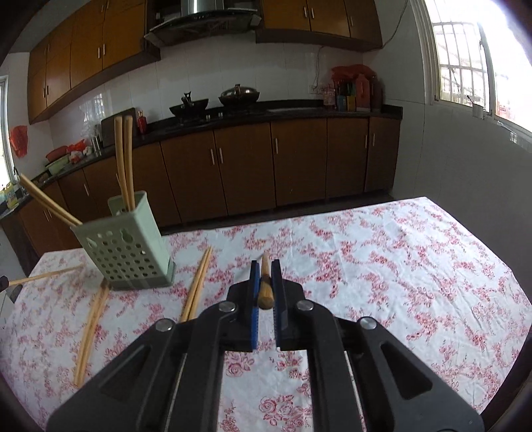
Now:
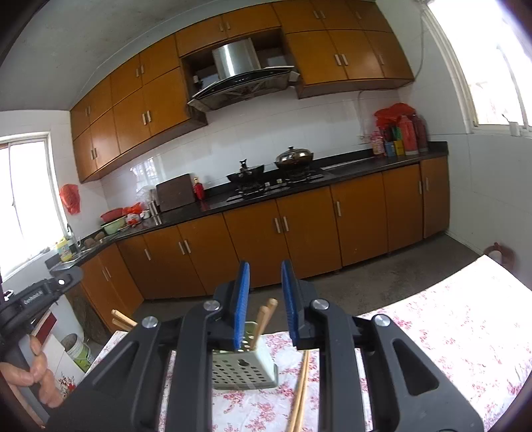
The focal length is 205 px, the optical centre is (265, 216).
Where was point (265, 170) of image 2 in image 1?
[209, 106]
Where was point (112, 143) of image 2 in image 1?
[64, 79]
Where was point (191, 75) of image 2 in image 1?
[154, 11]
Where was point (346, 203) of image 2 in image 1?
[285, 142]
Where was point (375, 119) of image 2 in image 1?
[331, 73]
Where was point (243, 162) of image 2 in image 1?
[188, 94]
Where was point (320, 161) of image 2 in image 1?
[266, 103]
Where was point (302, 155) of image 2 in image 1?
[247, 91]
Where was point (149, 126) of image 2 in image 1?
[102, 60]
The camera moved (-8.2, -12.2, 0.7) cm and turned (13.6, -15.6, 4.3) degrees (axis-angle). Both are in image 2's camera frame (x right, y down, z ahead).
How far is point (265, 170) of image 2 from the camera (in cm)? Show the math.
In image 1: (209, 106)
Lens distortion: too large to triangulate
Depth ≈ 185.0 cm
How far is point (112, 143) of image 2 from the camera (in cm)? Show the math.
In image 1: (64, 79)
Lens distortion: too large to triangulate
Depth ≈ 147.1 cm
